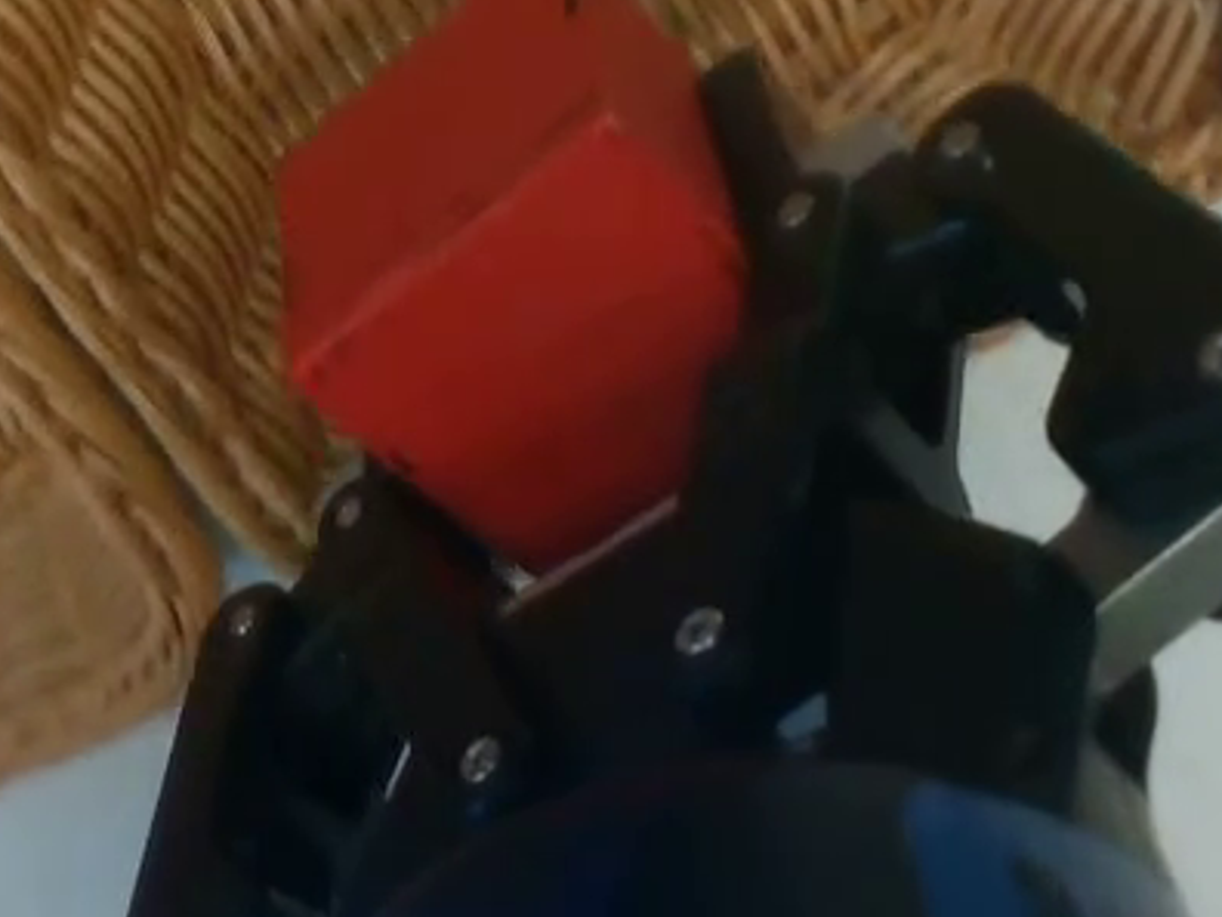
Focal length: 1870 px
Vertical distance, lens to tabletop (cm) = 32.3
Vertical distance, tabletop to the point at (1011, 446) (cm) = 0.0
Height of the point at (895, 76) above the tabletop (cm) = 2.1
